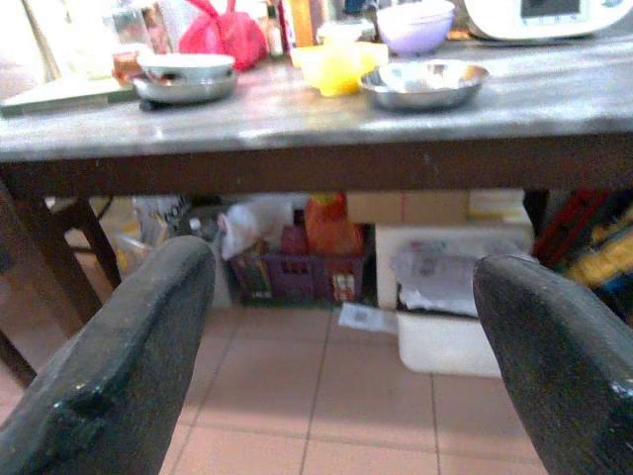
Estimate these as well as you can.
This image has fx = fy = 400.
I need to know which of the point at (x=36, y=254) and the point at (x=296, y=60) is farther from the camera. Use a full sentence.
=> Of the point at (x=36, y=254) and the point at (x=296, y=60), the more remote from the camera is the point at (x=36, y=254).
What distance is the point at (x=522, y=67) from the camera at? No need to be exact. Use a full sentence.
=> By my estimate, the point at (x=522, y=67) is 23 inches from the camera.
Between the point at (x=552, y=64) and the point at (x=277, y=30), which is at greater depth? Use a full sentence.
=> Between the point at (x=552, y=64) and the point at (x=277, y=30), the more distant from the lens is the point at (x=277, y=30).
